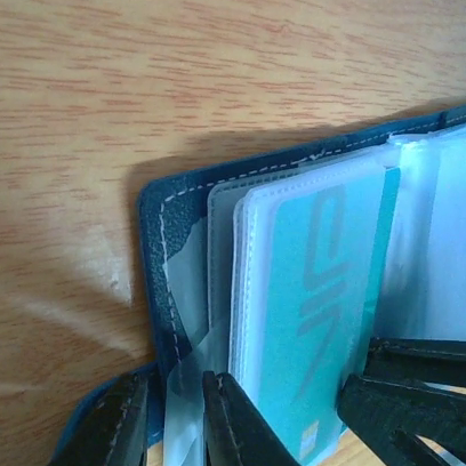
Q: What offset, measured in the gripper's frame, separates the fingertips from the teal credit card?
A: Right by 0.035 metres, up by 0.026 metres, forward by 0.022 metres.
